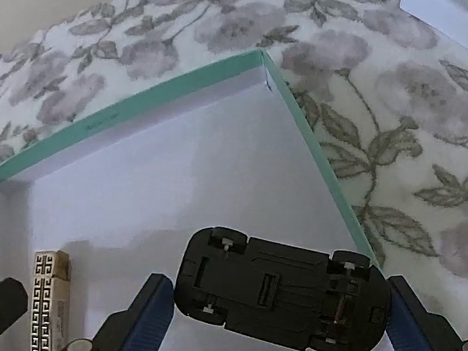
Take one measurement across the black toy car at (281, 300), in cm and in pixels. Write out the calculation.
Physical size ~ 3.4 cm
Edge pixels: (274, 344), (292, 245)
Apparent size = sqrt((292 - 274)**2 + (344 - 245)**2) = 101 px
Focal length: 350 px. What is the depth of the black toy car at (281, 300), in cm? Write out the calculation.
Distance from the camera = focal length * physical size / apparent size = 350 * 3.4 / 101 = 11.8 cm
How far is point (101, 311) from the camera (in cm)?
17.3
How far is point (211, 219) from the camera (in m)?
0.193
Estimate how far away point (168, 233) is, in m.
0.192
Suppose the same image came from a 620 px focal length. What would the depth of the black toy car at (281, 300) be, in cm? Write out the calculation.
Distance from the camera = focal length * physical size / apparent size = 620 * 3.4 / 101 = 20.9 cm
